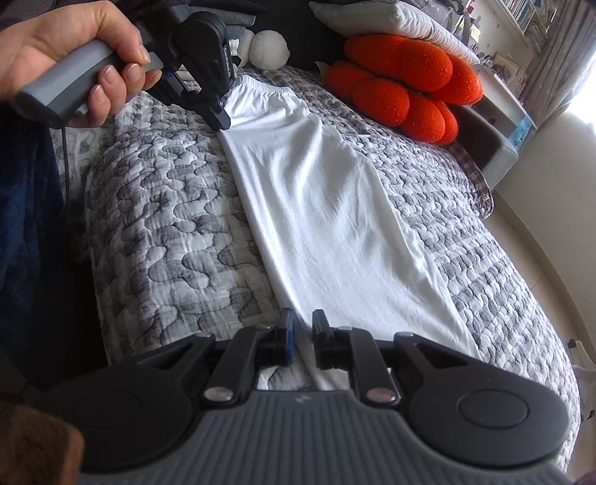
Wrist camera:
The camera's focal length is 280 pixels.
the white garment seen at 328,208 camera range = 0.243 m
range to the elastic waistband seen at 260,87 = 0.355 m
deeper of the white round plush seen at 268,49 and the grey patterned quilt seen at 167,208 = the white round plush
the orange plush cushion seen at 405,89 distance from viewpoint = 0.533 m
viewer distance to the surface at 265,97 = 0.358 m
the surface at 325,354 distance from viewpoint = 0.092 m
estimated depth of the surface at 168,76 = 0.206 m
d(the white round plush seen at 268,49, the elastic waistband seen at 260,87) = 0.260 m
